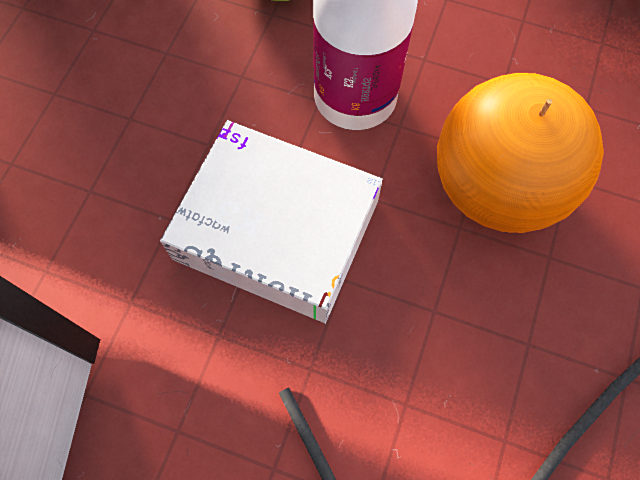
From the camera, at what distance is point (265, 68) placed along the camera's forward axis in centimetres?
37.1

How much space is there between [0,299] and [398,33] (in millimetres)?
201

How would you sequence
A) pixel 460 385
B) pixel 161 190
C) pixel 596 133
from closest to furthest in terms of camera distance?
pixel 596 133, pixel 460 385, pixel 161 190

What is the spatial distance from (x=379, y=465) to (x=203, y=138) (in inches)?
7.90

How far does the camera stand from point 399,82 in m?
0.336

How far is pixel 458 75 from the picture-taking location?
1.213 ft

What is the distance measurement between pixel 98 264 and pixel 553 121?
237 mm

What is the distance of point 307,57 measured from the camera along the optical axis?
14.73 inches

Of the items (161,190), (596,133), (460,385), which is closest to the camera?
(596,133)

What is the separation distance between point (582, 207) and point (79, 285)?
0.900 ft

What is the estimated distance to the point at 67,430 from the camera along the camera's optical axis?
27.9 centimetres

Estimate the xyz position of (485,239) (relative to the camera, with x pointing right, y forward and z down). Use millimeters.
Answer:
(89, 332, 0)

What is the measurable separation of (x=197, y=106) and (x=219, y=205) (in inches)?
3.36

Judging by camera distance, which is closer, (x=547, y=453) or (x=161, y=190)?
(x=547, y=453)

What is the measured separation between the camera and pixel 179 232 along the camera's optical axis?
0.301m

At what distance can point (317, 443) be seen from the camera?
290 mm

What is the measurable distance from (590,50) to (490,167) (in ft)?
0.512

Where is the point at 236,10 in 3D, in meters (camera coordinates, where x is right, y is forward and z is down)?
(-0.053, 0.387, -0.144)

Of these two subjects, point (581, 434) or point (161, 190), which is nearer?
point (581, 434)

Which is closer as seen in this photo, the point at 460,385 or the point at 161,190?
the point at 460,385

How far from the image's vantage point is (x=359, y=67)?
0.302 m

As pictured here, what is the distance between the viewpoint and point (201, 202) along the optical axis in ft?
1.006

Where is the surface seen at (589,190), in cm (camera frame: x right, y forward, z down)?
(12.7, 29.0, -2.3)
